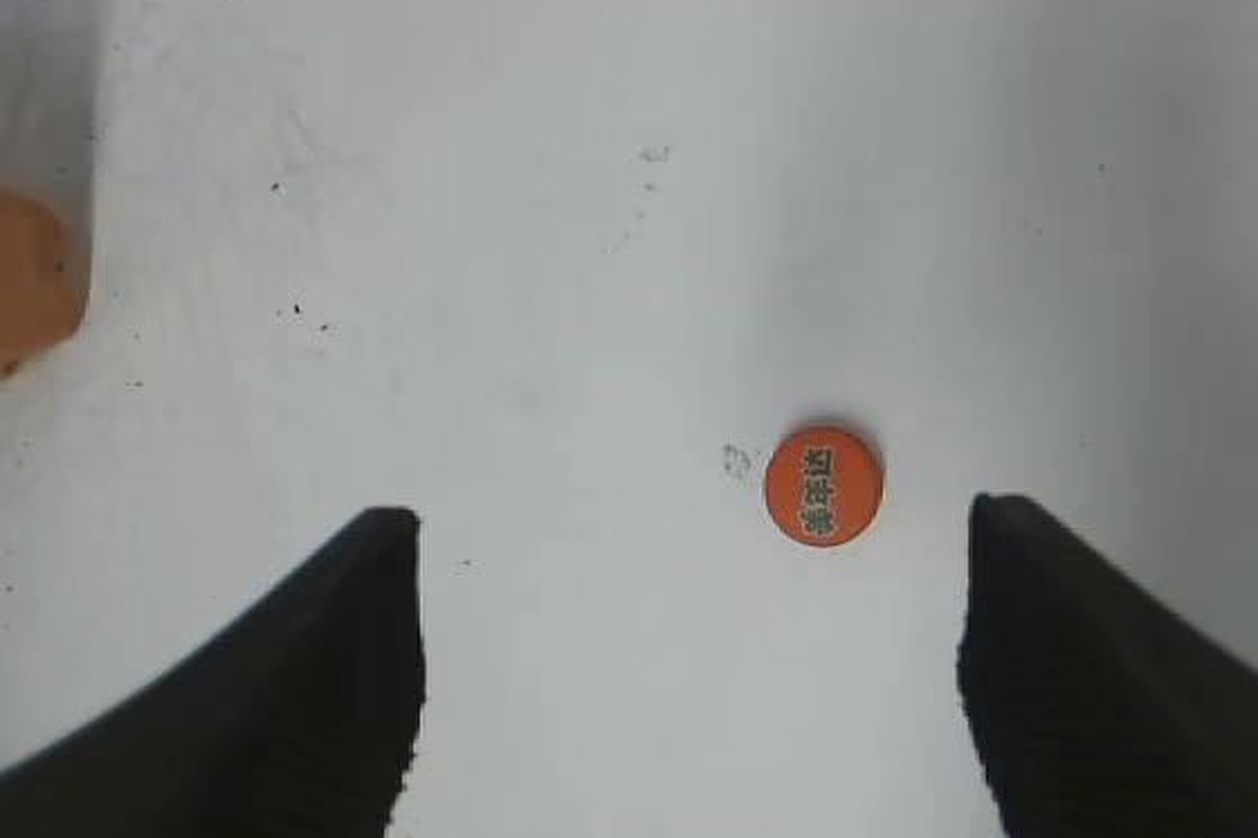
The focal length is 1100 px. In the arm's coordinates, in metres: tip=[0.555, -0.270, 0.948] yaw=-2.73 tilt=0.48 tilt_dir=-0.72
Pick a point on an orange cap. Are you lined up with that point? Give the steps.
Orange cap: pixel (823, 477)
Where the gripper would land: (816, 463)
Offset right in the picture ~ 0.002 m
Offset up in the picture ~ -0.003 m
Picture right, in the arm's axes = (cos(yaw), sin(yaw)) = (cos(-2.73), sin(-2.73)) = (-0.916, -0.400)
Picture up, in the arm's axes = (-sin(yaw), cos(yaw)) = (0.400, -0.916)
Move = offset right * picture right + offset up * picture up = 0.002 * (-0.916, -0.400) + (-0.003) * (0.400, -0.916) = (-0.003, 0.002) m
Goal = tip + move = (0.555, -0.270) + (-0.003, 0.002) = (0.552, -0.268) m
Length of the move = sqrt((-0.003)**2 + 0.002**2) = 0.004 m
Lined up (within 0.02 m)? 0.004 < 0.02, so yes
